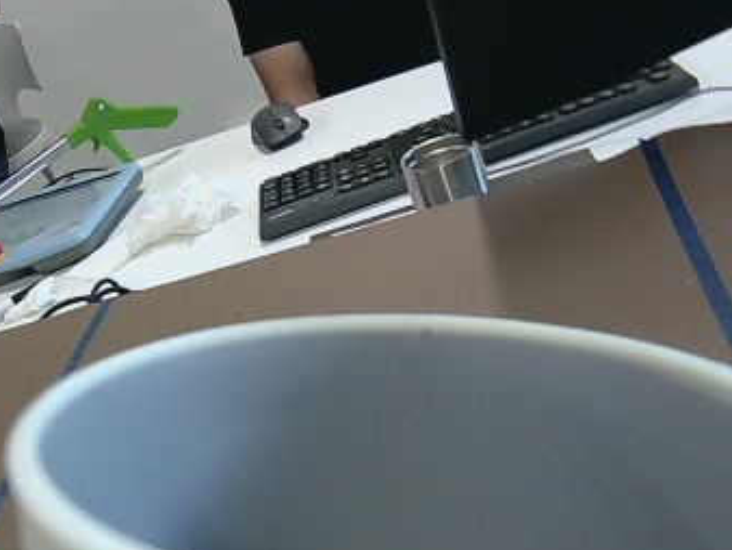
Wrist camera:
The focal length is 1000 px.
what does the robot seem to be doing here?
It seems to be moving a pale round container over a brown work surface, though the exact goal isn't clear.
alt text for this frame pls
Pale round rim close up, cluttered desk behind
How much farther from the camera is the spot at pixel column 425, row 310 than the spot at pixel column 533, row 462 in millimeters?
448 millimetres
How far is the spot at pixel column 468, row 531 from me, looking through this camera in millimeters?
137 millimetres
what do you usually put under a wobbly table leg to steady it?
A folded piece of paper or cardboard
How much distance separates the camera from the spot at pixel column 319, row 74 in millimeters?
1602 millimetres
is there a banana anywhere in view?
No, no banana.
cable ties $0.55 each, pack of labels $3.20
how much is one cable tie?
One cable tie costs $0.55.
How much distance separates the camera from the white desk at column 217, row 245 in millimeters?
1043 millimetres
